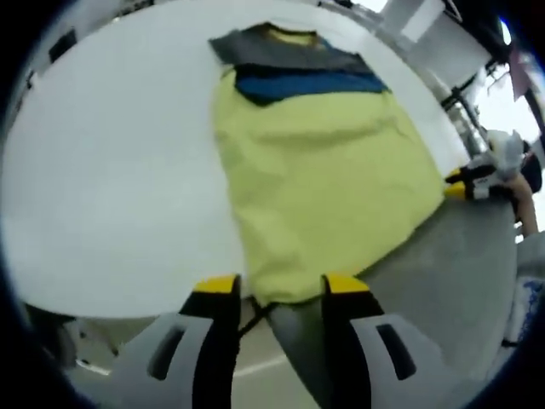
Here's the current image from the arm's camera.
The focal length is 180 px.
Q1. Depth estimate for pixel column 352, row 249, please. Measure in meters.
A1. 0.151

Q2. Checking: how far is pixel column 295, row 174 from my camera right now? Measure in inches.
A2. 6.2

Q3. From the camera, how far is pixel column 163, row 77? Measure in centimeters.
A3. 16.4

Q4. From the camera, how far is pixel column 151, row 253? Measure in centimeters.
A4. 11.1

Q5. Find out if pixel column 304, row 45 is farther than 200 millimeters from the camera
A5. Yep.

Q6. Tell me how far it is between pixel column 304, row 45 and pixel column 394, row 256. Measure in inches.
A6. 15.2

